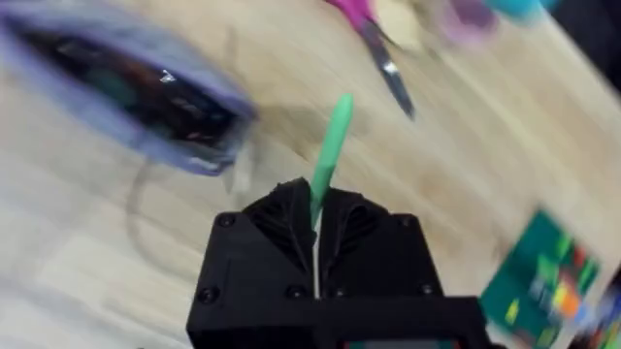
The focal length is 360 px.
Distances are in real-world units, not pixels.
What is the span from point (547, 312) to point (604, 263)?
12.1 cm

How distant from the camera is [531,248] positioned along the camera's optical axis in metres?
0.476

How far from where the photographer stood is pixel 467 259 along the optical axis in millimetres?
451

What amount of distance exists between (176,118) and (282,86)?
0.109 m

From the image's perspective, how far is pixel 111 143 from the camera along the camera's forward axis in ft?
1.041

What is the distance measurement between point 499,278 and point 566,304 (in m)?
0.076

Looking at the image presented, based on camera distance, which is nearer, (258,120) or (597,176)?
(258,120)

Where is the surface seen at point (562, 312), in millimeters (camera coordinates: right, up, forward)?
(285, -165, 408)

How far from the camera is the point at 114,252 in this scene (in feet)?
1.084

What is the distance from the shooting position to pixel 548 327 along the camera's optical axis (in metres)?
0.506

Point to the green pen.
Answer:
(330, 145)

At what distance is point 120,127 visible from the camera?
23.9cm

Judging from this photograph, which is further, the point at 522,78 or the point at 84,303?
the point at 522,78

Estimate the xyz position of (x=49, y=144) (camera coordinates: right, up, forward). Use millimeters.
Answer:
(-227, 21, 304)

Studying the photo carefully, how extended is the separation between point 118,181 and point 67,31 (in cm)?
14.6

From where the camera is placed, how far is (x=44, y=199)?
0.308 m

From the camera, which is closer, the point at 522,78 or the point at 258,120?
the point at 258,120

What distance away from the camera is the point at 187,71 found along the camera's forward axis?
0.238m
